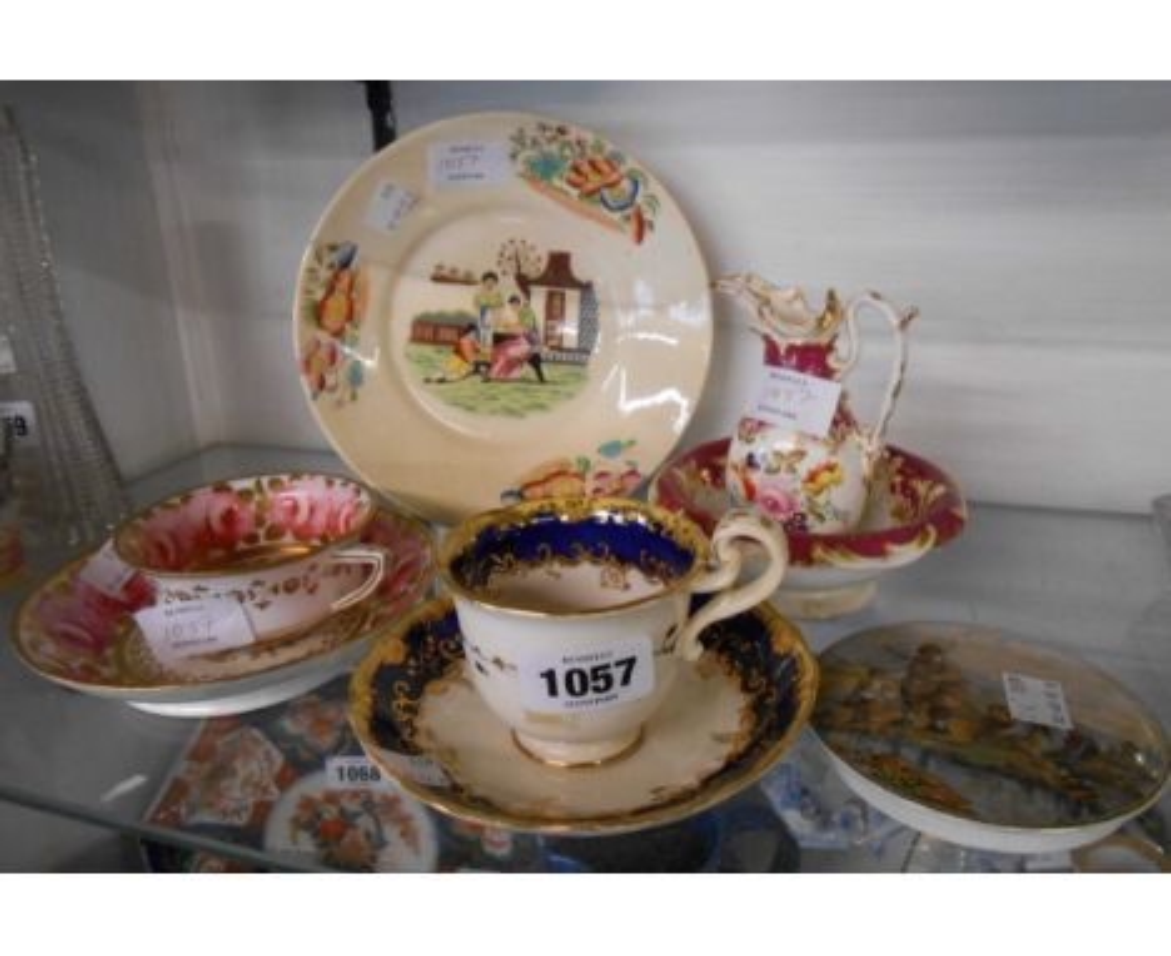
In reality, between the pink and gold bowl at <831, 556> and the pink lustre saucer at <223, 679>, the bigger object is the pink lustre saucer.
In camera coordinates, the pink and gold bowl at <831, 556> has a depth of 46.4 centimeters.
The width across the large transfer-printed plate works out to 17.3 centimeters.
